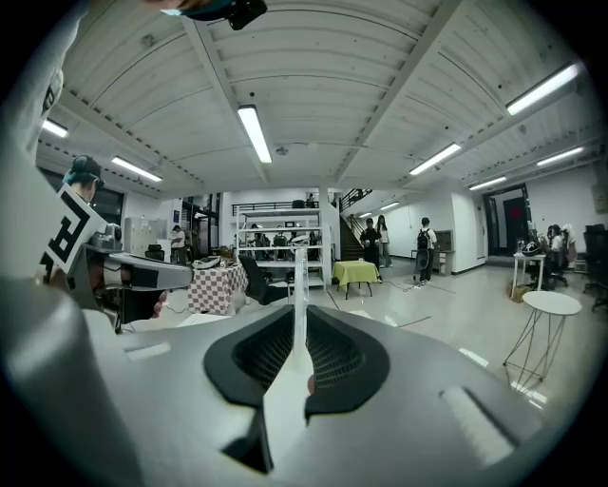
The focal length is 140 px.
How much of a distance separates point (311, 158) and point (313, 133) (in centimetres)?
79.3

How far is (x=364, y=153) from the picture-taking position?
2.623 metres

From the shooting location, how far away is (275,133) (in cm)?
208.7

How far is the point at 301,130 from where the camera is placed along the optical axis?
205.3 cm

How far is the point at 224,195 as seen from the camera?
5.075 m

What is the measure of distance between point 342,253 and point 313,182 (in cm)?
319.5

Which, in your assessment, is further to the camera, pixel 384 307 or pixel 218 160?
pixel 218 160

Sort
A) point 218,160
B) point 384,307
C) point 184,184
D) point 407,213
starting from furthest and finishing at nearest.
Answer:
point 407,213, point 184,184, point 218,160, point 384,307

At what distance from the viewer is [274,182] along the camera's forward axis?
3825 millimetres

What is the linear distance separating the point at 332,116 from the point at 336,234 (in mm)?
4355

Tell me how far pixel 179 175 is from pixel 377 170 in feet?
16.742

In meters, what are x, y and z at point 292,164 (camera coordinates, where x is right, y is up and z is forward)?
(-0.212, 1.699, 3.133)

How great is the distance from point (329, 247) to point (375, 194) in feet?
10.331

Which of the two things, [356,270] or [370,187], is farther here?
[370,187]

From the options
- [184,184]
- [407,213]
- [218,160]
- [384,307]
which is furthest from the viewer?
[407,213]

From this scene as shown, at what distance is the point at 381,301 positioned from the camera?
7.612ft

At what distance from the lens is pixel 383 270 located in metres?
4.377

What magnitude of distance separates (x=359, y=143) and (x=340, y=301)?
2903 millimetres

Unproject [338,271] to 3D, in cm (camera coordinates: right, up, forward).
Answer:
(76.5, -71.0, 282.9)

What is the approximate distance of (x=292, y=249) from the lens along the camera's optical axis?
121.02 inches

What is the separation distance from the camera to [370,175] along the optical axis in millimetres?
3615

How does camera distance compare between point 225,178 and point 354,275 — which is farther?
point 225,178

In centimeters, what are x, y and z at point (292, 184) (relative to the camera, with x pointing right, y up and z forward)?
(-25.1, 145.6, 381.2)
